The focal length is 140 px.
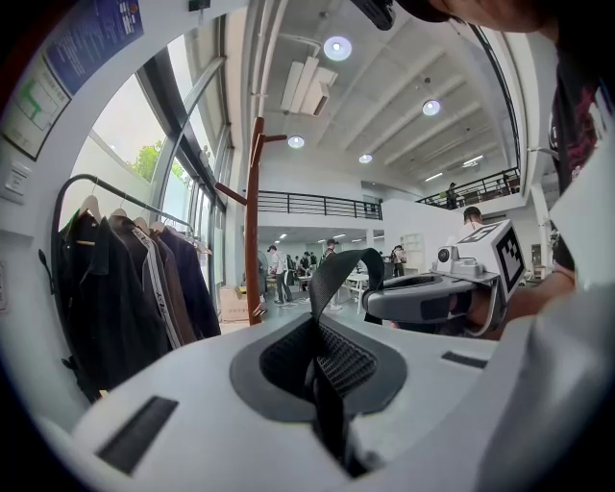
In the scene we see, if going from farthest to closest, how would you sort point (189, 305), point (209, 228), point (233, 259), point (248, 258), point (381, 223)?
point (381, 223), point (233, 259), point (209, 228), point (189, 305), point (248, 258)

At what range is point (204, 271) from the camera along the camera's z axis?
2115mm

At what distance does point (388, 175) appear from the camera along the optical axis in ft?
20.080

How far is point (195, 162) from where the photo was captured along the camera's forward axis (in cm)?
145.2

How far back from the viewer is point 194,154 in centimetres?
133.3

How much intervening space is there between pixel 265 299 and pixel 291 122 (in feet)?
17.804

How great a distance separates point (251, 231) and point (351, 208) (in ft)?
19.614

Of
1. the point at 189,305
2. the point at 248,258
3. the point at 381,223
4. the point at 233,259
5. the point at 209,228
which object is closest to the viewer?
the point at 248,258

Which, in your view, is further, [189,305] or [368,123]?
[368,123]

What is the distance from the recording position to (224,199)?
310.4 centimetres

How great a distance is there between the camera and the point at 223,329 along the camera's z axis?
2.091 m

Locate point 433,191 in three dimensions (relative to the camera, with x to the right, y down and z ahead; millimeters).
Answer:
(6221, -2655, 5712)

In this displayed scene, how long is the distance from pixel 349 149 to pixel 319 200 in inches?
101.58

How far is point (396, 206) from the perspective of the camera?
5755 millimetres

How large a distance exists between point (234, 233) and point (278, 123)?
11.967 feet

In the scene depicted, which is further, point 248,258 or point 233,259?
point 233,259

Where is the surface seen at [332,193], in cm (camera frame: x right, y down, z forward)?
(89.2, -202.5, 552.7)

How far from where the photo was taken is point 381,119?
3.697 metres

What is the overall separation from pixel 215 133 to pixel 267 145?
2.594m

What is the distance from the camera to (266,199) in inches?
188.57

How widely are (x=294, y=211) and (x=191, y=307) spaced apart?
4734 millimetres

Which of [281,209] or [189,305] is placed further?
[281,209]

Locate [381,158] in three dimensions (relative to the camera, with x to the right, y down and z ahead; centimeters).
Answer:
(326.5, -391.1, 557.9)
